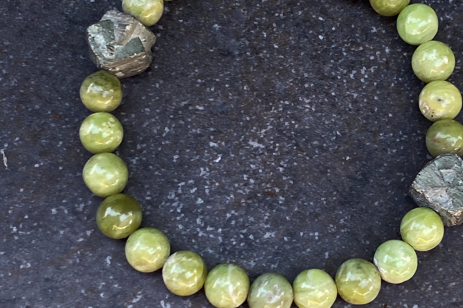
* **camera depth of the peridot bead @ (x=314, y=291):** 14 centimeters
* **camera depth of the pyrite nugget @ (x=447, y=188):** 14 centimeters
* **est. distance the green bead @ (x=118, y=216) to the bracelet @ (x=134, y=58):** 3 centimeters
